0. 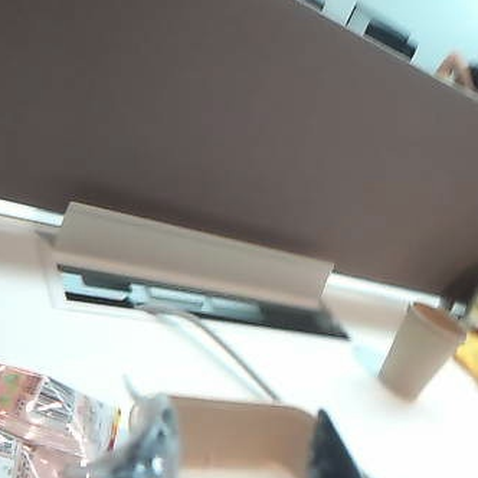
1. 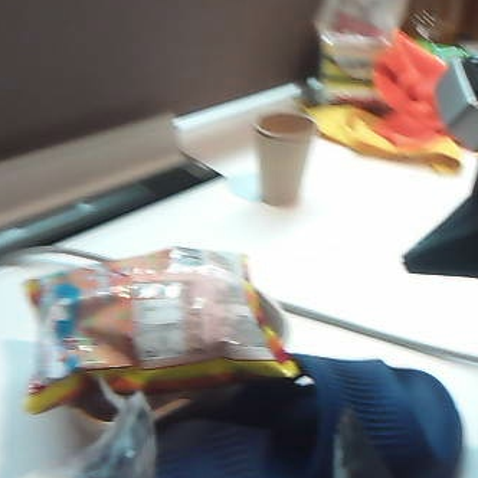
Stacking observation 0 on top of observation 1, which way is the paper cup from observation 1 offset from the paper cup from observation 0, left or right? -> Left.
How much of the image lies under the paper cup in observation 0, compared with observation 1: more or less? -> Less.
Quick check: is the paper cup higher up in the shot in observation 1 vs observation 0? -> Yes.
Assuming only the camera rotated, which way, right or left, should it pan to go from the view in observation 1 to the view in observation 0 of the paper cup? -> Left.
